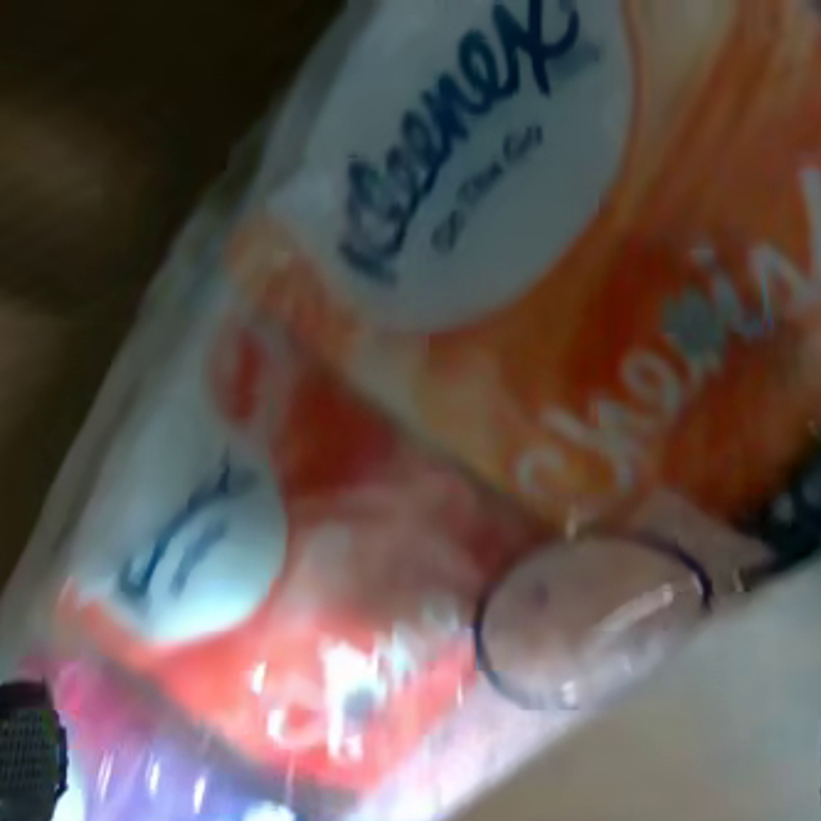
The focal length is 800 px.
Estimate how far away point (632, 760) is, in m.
0.19
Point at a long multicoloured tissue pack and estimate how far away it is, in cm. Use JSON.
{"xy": [597, 304], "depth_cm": 7.3}
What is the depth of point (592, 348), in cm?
7.6
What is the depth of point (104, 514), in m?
0.10
